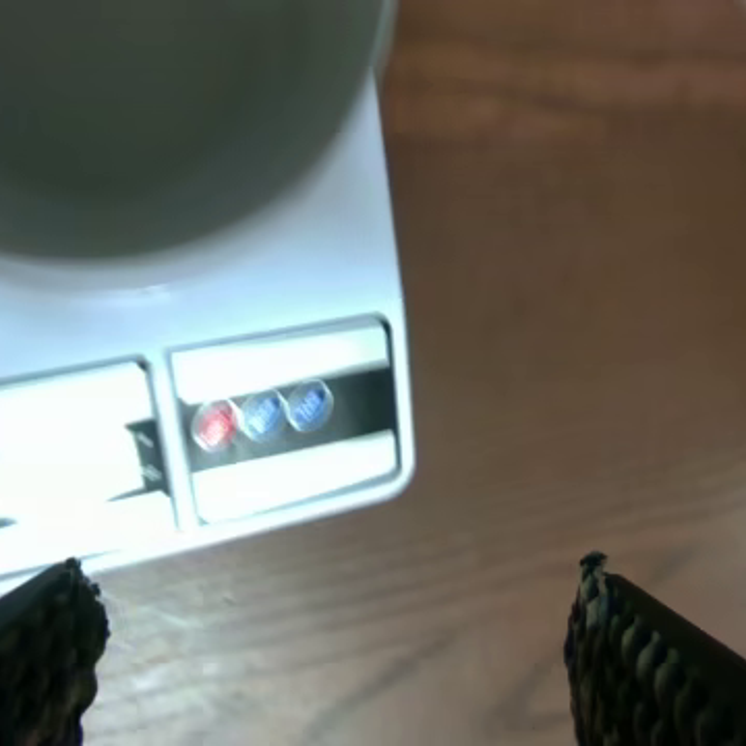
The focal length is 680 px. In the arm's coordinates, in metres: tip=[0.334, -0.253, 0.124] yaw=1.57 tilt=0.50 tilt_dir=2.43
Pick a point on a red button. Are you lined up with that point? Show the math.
Red button: at (214, 421)
Spot straight below the gripper: (208, 456)
Offset right in the image ~ 0.002 m
Offset up in the image ~ 0.010 m
Image right, in the arm's axes = (cos(yaw), sin(yaw)) = (cos(1.57), sin(1.57)) = (0.001, 1.000)
Image up, in the arm's axes = (-sin(yaw), cos(yaw)) = (-1.000, 0.001)
Move = offset right * image right + offset up * image up = 0.002 * (0.001, 1.000) + 0.010 * (-1.000, 0.001) = (-0.010, 0.002) m
Target = tip + move = (0.334, -0.253) + (-0.010, 0.002) = (0.324, -0.251) m
Length of the move = sqrt((-0.010)**2 + 0.002**2) = 0.010 m
Lined up (within 0.02 m)? 0.010 < 0.02, so yes
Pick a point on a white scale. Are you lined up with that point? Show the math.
White scale: at (125, 411)
Spot straight below the gripper: (208, 456)
Offset right in the image ~ -0.023 m
Offset up in the image ~ 0.014 m
Image right, in the arm's axes = (cos(yaw), sin(yaw)) = (cos(1.57), sin(1.57)) = (0.001, 1.000)
Image up, in the arm's axes = (-sin(yaw), cos(yaw)) = (-1.000, 0.001)
Move = offset right * image right + offset up * image up = -0.023 * (0.001, 1.000) + 0.014 * (-1.000, 0.001) = (-0.014, -0.023) m
Target = tip + move = (0.334, -0.253) + (-0.014, -0.023) = (0.320, -0.276) m
Length of the move = sqrt((-0.014)**2 + (-0.023)**2) = 0.027 m
Lined up (within 0.02 m)? 0.027 >= 0.02, so no
